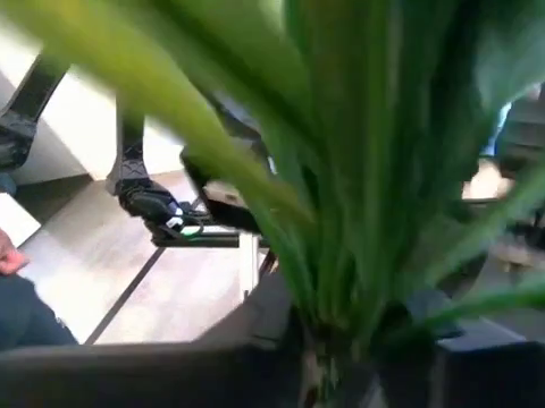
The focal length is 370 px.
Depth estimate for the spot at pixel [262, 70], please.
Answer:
Depth: 0.061 metres.
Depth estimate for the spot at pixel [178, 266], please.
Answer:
Depth: 2.126 metres.
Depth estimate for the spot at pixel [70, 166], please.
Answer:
Depth: 3.761 metres.
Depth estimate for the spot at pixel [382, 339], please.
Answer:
Depth: 0.083 metres.
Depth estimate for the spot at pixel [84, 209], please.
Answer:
Depth: 3.320 metres.
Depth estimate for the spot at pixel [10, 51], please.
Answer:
Depth: 2.923 metres.
